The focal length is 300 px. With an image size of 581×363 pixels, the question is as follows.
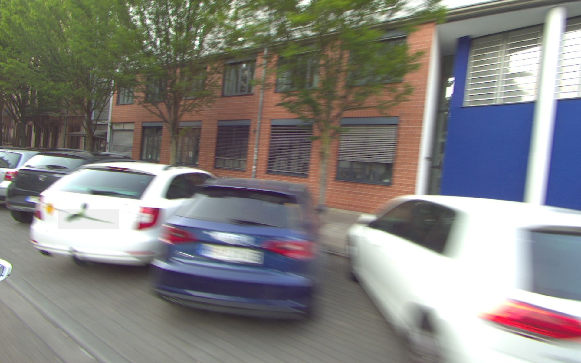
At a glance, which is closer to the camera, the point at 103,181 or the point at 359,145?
the point at 103,181

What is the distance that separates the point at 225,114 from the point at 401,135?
30.2 ft

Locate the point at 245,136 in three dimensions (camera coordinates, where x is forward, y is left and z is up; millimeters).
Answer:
(15292, 2349, 2606)

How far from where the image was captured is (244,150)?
15.3m

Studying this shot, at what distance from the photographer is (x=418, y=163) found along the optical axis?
35.2 ft

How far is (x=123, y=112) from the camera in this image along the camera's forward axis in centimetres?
2147

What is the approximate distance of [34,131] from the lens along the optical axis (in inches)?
1174

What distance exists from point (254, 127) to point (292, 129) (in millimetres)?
2234

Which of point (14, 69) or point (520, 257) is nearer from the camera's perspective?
point (520, 257)

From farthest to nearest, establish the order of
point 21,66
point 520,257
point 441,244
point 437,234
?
point 21,66
point 437,234
point 441,244
point 520,257

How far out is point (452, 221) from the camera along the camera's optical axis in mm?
2309

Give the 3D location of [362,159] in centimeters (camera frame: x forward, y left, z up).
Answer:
(1193, -281, 117)

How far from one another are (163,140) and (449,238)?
19270 mm

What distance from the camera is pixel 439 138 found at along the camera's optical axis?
1479cm

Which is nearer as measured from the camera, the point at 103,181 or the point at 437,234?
the point at 437,234

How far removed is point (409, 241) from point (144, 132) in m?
21.0

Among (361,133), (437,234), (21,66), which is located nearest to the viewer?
(437,234)

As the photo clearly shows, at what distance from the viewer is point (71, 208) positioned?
353 cm

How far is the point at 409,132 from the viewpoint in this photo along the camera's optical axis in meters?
10.9

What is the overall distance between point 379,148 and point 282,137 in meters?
4.64

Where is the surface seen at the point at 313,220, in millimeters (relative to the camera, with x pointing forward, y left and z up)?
(3587, -256, -352)

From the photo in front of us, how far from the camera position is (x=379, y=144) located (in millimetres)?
11529

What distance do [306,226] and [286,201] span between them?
0.35 meters
